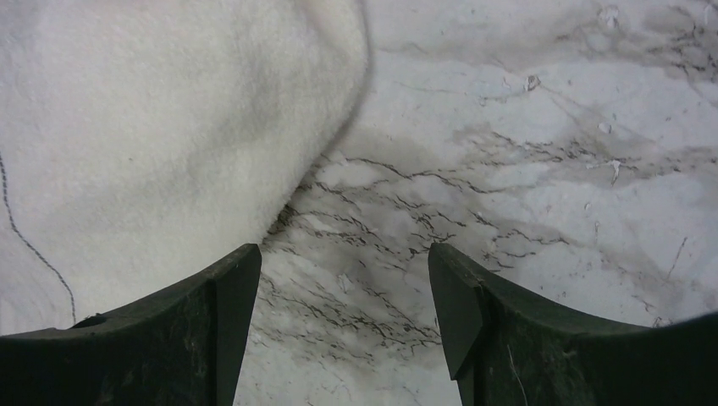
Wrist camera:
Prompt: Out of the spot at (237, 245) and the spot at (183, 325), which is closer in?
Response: spot at (183, 325)

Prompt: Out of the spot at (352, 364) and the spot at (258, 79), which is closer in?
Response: spot at (258, 79)

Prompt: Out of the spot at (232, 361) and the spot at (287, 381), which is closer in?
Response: spot at (232, 361)

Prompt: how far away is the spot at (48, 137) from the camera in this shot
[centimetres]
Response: 19.2

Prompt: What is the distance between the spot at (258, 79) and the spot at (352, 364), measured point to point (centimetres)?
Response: 16.5

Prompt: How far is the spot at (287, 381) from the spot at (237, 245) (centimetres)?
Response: 9.1

